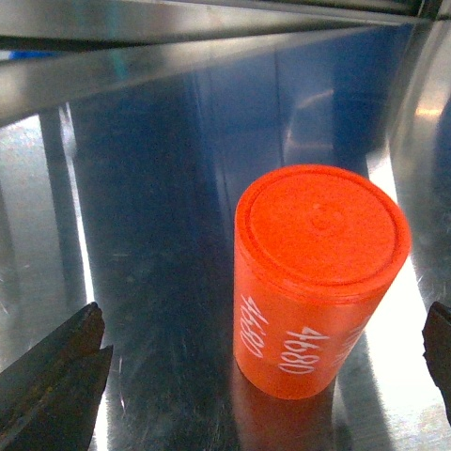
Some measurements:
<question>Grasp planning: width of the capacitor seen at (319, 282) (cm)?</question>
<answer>4.4 centimeters.</answer>
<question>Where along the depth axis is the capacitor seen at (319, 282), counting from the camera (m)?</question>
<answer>0.092 meters.</answer>
